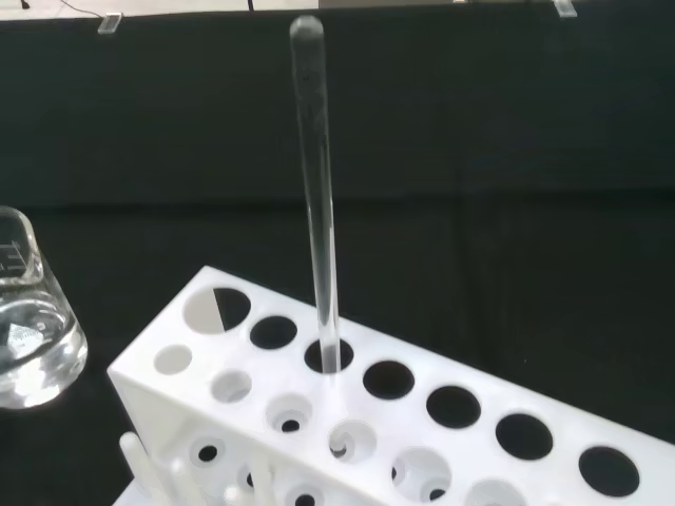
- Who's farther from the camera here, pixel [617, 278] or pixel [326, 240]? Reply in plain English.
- I think pixel [617, 278].
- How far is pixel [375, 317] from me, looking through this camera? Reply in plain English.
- Roughly 40.5 cm.
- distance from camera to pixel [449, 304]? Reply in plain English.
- Looks like 41.2 cm.
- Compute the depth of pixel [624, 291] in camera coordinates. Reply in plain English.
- Roughly 41.6 cm.
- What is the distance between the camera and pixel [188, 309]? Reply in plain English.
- Roughly 30.3 cm from the viewpoint.
